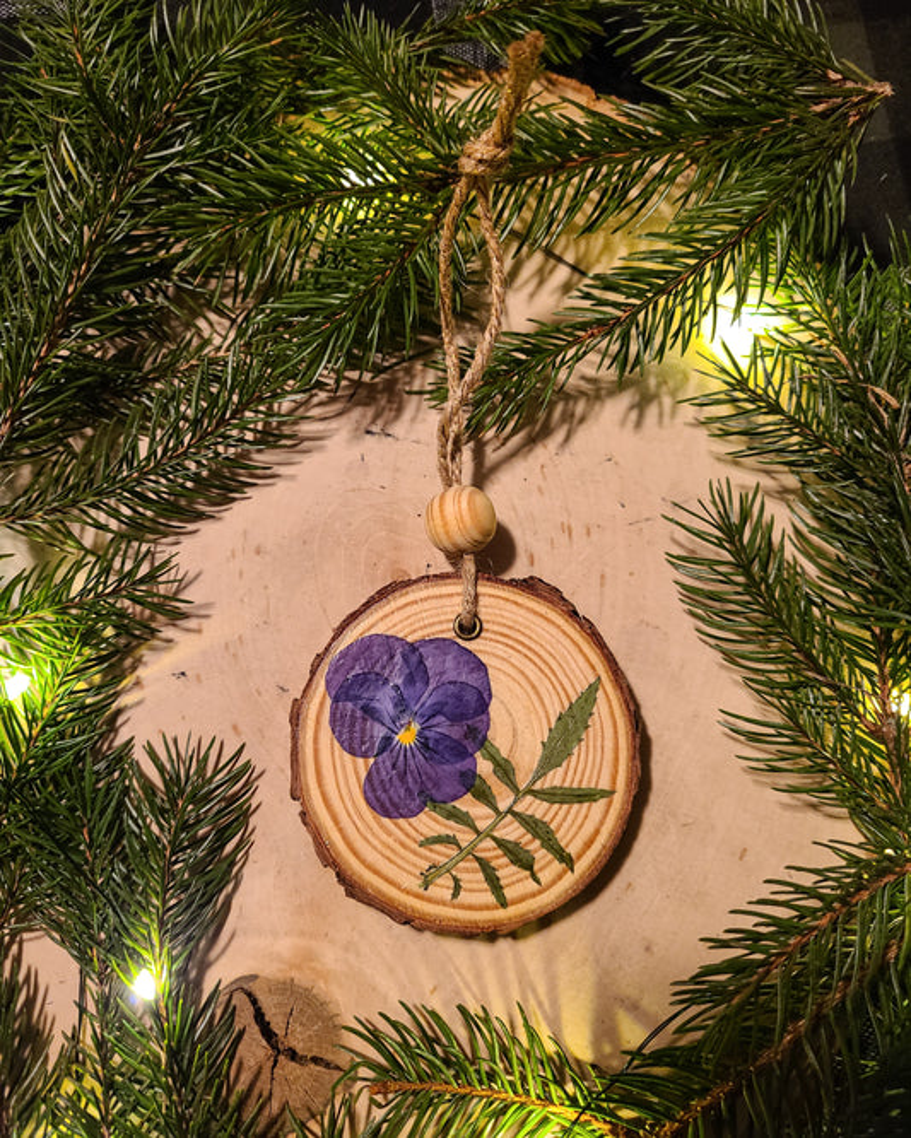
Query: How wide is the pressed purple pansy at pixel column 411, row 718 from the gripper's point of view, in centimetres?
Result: Something like 3.5 centimetres.
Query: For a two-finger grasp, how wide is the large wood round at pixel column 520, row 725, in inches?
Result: 3.0 inches, roughly.
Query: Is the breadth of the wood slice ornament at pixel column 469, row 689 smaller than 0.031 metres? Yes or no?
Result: No
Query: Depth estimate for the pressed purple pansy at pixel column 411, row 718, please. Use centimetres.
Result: Approximately 27.8 centimetres.
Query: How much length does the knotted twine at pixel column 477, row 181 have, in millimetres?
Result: About 115 millimetres, I think.
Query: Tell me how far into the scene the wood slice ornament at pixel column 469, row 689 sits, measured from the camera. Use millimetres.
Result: Its depth is about 280 millimetres.
